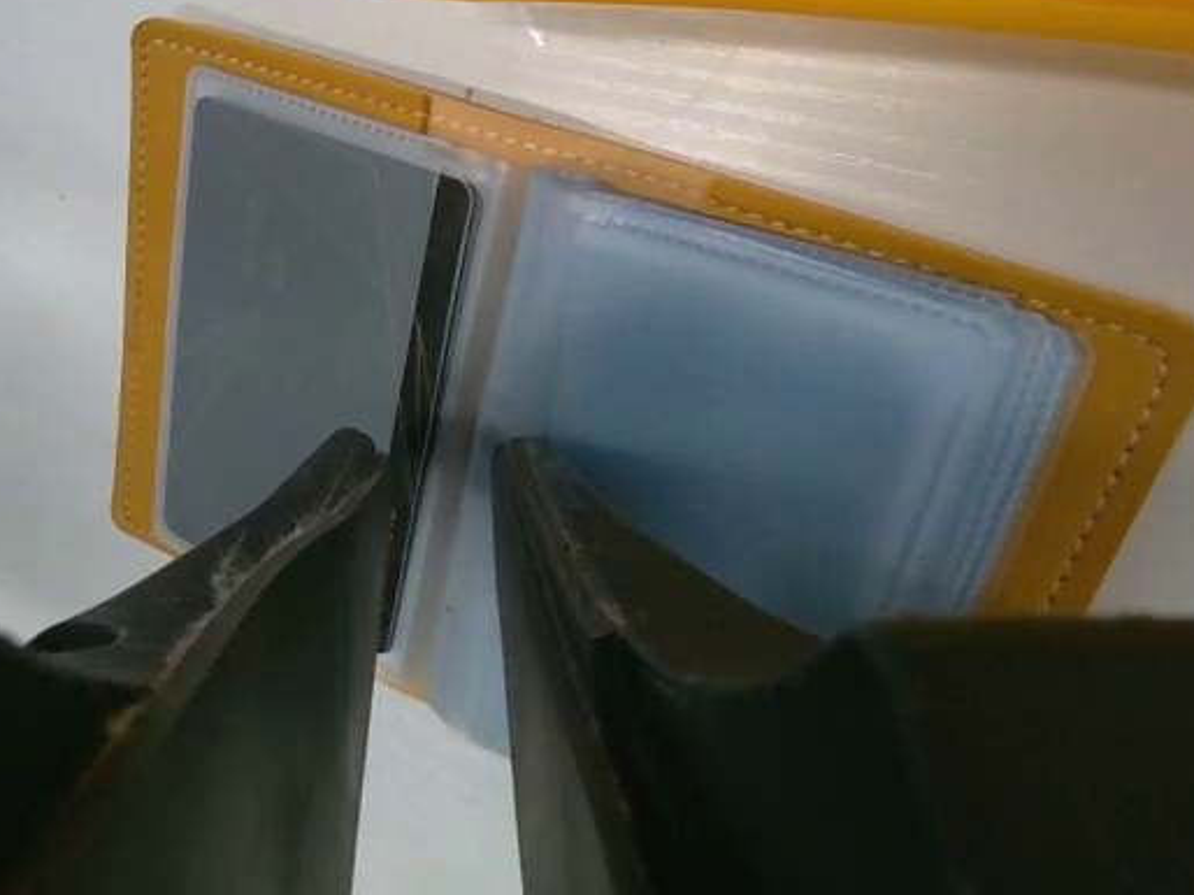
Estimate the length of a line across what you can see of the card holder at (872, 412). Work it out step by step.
Actual size ~ 16.3 cm
Edges: (128, 317), (1085, 602)
Size in the image = sqrt((1085 - 128)**2 + (602 - 317)**2) = 999 px
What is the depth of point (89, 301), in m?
0.20
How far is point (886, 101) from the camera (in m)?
0.12
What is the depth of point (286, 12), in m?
0.16
